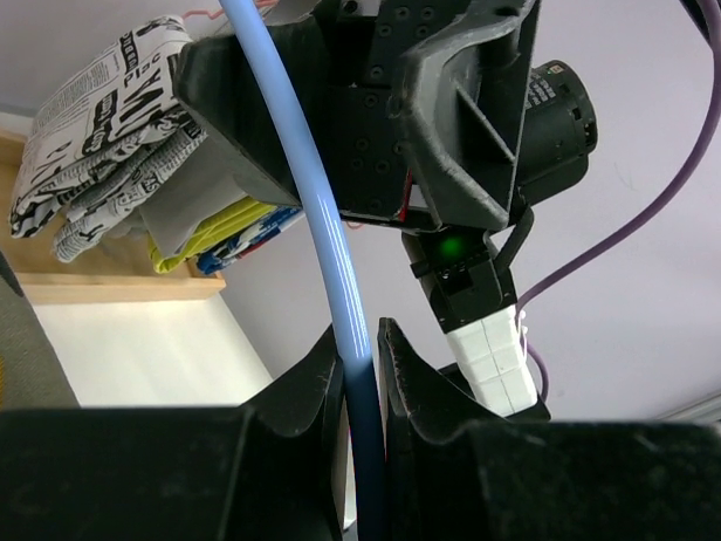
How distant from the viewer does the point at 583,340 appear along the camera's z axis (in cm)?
79.6

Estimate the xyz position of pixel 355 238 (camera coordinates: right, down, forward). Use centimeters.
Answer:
(-1.0, -6.1, 87.2)

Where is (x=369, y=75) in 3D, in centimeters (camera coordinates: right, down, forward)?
(0.3, -7.4, 17.2)

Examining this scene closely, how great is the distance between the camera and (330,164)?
173 mm

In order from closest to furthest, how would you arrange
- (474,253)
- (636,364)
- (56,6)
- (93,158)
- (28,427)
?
(28,427), (474,253), (93,158), (56,6), (636,364)

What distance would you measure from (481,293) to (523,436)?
268 mm

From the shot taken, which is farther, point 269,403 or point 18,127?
point 18,127

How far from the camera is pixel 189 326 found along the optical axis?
0.776 m

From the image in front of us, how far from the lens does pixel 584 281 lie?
2.565 feet

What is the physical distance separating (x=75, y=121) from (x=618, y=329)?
0.850 m

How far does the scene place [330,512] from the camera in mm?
80

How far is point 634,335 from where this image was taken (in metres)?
0.777

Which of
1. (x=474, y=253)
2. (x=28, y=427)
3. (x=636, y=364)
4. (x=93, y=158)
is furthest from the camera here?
(x=636, y=364)

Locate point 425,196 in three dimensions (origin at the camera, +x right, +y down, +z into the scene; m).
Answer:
(0.018, -0.020, 0.125)

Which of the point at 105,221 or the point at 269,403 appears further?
the point at 105,221

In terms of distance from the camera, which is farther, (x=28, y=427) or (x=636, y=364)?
(x=636, y=364)

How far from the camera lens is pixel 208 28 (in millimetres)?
645

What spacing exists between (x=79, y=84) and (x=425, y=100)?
57.0cm

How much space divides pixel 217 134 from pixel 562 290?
2.577ft

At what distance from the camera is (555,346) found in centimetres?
80.8

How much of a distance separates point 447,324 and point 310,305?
610 mm

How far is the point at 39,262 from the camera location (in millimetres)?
584

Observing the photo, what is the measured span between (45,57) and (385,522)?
0.813 metres
